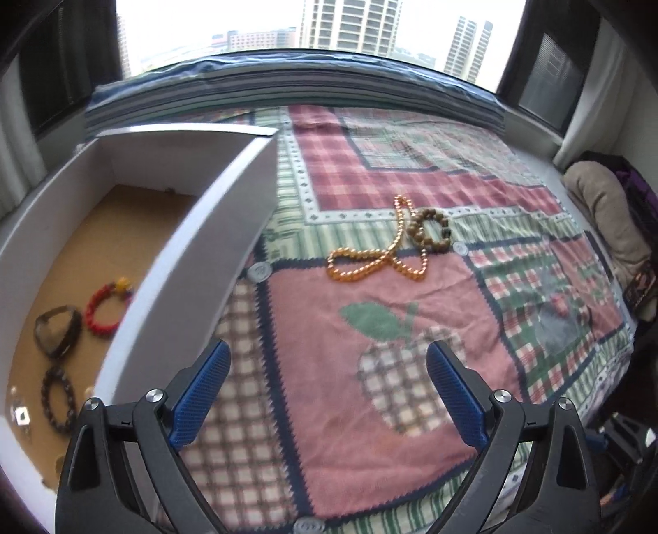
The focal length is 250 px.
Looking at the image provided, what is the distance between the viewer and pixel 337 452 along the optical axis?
0.160 m

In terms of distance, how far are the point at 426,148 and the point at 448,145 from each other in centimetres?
7.5

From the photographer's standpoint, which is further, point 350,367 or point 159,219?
point 159,219

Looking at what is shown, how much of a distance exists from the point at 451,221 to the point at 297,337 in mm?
262

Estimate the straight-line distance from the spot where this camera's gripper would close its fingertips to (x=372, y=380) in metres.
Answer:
0.098

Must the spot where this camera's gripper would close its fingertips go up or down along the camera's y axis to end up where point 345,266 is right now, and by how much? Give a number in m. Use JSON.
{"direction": "up", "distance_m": 0.041}

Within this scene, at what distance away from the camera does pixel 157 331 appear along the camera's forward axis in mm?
120

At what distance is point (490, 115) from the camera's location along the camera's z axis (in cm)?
55.7

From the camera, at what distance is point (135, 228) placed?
0.839 feet

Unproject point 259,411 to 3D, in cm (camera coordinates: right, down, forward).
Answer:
(-5.3, 11.0, 17.4)

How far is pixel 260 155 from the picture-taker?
204 mm

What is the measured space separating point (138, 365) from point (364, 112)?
0.596m

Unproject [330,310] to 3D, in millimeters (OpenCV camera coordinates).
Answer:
(3, 35, 232)

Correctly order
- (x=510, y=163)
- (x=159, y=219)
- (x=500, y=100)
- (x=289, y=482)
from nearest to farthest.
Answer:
(x=289, y=482) → (x=159, y=219) → (x=510, y=163) → (x=500, y=100)

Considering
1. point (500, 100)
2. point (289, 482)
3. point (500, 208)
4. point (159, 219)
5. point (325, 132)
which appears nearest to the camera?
point (289, 482)

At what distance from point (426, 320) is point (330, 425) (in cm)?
13.5

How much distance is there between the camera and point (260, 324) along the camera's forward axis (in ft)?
0.706

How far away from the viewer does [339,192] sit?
32.9cm

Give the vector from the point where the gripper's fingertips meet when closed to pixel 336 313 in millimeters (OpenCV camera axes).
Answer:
(9, 3, 101)

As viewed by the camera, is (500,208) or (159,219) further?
(500,208)

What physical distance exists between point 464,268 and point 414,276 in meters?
0.077

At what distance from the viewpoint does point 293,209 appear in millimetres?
299

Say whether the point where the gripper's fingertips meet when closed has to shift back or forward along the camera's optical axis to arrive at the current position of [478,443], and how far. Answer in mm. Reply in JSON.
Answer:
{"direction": "back", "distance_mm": 75}

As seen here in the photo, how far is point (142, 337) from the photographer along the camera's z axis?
10.6 centimetres

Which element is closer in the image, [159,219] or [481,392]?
[481,392]

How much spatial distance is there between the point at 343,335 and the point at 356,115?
481mm

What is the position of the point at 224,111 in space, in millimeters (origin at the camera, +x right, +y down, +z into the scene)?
(-221, -349, 438)
